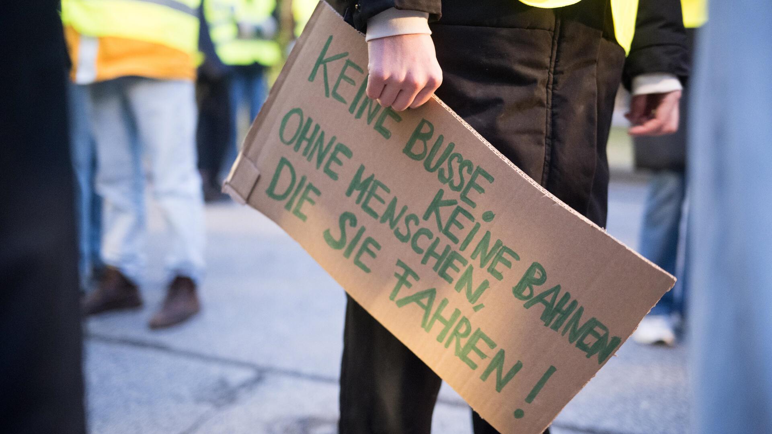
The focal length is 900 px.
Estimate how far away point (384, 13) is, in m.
1.34
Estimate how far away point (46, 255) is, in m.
1.16
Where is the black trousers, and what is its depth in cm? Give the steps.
Position in the image: (212, 124)
Endpoints: (212, 186), (214, 76)
Size in the image = sqrt((214 - 212)**2 + (186 - 76)**2) = 110 px
Real size ~ 53.3 cm
Depth = focal length * real size / size in the image = 900 * 53.3 / 110 = 436.1 cm
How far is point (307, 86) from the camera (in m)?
1.48
